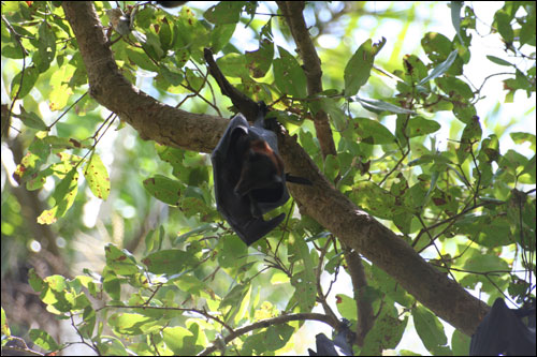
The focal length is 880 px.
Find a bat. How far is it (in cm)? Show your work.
Location: (249, 177)
Endpoints: (241, 114), (254, 241)
Size in the image = sqrt((254 - 241)^2 + (241 - 114)^2) = 128 px
True size ≈ 21.7 cm
Distance from the camera = focal length * true size / size in the image = 880 * 21.7 / 128 = 149.2 cm
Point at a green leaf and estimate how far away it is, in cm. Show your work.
Location: (379, 105)
Endpoints: (349, 99), (415, 113)
Size in the image = sqrt((415 - 349)^2 + (113 - 99)^2) = 67 px
True size ≈ 12.9 cm
Distance from the camera = focal length * true size / size in the image = 880 * 12.9 / 67 = 169.4 cm
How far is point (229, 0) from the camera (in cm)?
164.3
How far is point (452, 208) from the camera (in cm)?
200.4
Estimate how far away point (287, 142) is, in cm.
175.2
